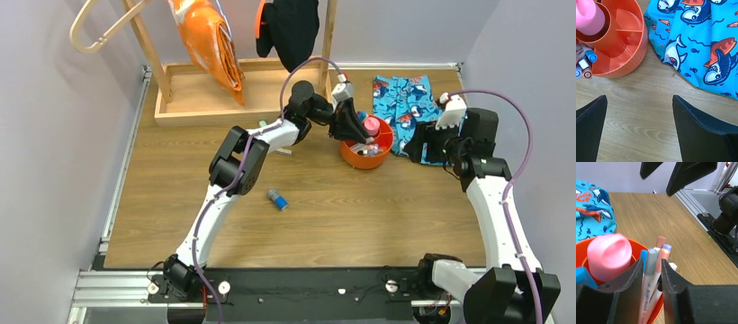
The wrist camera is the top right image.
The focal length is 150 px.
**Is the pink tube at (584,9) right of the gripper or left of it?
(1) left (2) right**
(1) left

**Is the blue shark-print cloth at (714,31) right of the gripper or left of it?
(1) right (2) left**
(1) right

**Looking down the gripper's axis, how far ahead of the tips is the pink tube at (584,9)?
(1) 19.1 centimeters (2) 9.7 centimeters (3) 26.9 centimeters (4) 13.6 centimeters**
(2) 9.7 centimeters

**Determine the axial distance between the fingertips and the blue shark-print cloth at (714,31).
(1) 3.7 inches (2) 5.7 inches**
(2) 5.7 inches

